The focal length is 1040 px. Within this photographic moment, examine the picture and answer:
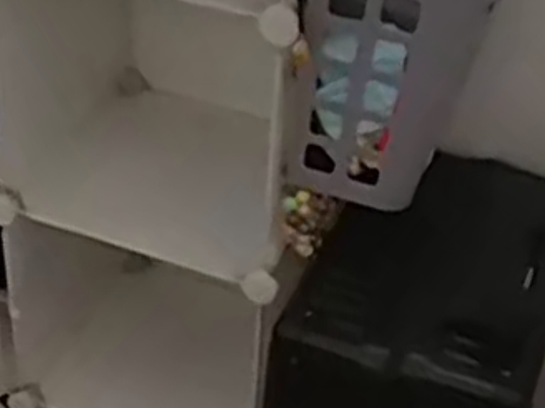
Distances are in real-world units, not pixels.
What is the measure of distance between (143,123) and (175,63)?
0.451 ft

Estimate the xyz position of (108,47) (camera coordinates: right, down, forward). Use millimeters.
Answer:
(-211, -203, 1357)

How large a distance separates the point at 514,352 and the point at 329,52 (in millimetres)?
346

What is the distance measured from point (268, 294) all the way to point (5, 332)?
15.00 inches

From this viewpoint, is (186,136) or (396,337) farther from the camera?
(186,136)

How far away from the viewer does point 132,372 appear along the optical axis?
1.367 metres

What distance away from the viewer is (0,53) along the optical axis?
110.0cm

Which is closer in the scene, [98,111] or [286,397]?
[286,397]

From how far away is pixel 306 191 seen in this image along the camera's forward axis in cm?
108.8

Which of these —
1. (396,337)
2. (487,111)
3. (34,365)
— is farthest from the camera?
(34,365)

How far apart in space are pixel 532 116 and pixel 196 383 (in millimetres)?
541

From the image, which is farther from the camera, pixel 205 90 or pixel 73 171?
pixel 73 171

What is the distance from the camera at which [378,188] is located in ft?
3.442

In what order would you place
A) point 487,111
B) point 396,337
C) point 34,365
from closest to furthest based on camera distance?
point 396,337, point 487,111, point 34,365

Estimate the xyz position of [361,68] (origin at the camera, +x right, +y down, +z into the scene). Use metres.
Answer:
(0.083, -0.126, 0.967)

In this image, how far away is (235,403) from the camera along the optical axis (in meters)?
1.339

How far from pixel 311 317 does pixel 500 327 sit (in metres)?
0.190

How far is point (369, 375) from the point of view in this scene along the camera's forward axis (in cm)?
102.0

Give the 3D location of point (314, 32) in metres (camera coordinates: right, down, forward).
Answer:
(0.039, -0.158, 0.954)

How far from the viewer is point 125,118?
143.0 cm

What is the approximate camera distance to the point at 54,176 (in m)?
1.516

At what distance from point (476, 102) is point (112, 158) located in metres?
0.526

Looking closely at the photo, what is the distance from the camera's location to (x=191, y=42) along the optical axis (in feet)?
4.137
